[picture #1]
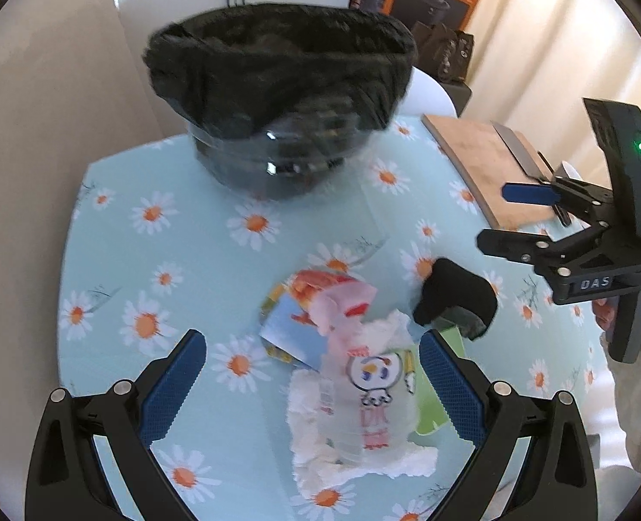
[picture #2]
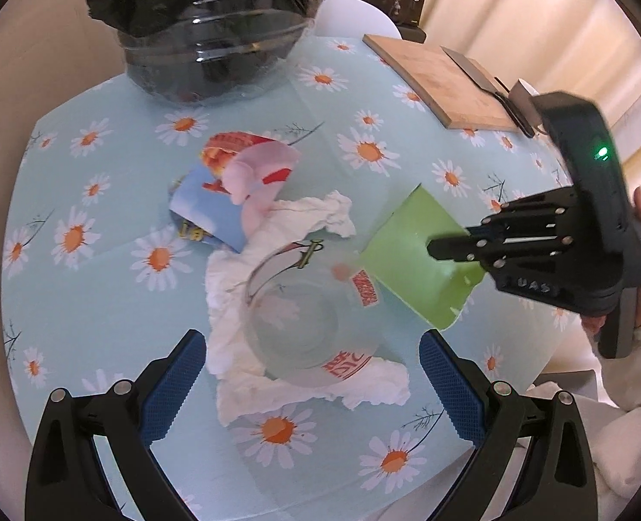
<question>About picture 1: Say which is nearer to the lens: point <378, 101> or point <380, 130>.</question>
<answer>point <378, 101></answer>
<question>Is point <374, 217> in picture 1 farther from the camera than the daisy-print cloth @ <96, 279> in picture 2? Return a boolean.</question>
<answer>True</answer>
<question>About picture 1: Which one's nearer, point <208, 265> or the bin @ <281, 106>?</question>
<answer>bin @ <281, 106></answer>
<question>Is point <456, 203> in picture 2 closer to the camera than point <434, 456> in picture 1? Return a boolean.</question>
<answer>False</answer>
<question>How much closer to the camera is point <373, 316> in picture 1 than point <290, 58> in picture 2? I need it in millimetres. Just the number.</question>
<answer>41</answer>
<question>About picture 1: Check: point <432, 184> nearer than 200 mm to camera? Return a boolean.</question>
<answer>False</answer>
